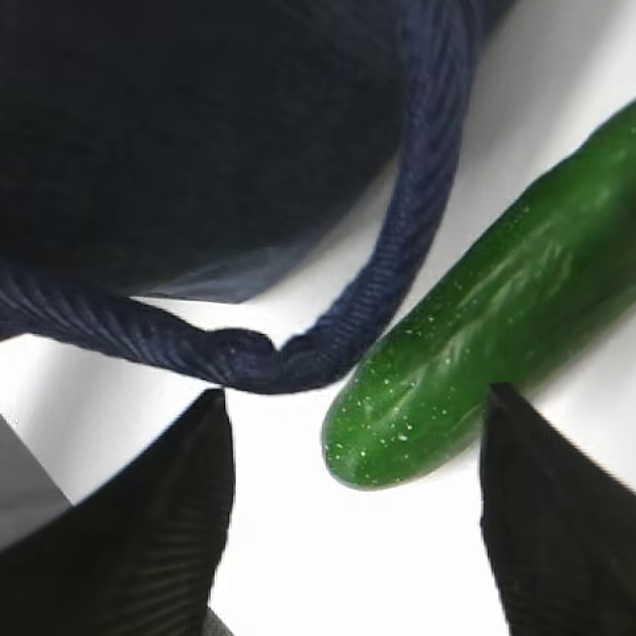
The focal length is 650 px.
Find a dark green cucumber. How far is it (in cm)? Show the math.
Pixel: (598, 228)
Opposite edges: (500, 217), (609, 326)
Size in the image = sqrt((609 - 500)^2 + (326 - 217)^2) = 154 px
True size: about 4.2 cm
Distance from the camera = focal length * true size / size in the image = 650 * 4.2 / 154 = 17.7 cm
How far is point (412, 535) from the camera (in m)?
0.237
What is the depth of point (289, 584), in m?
0.272
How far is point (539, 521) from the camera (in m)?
0.086
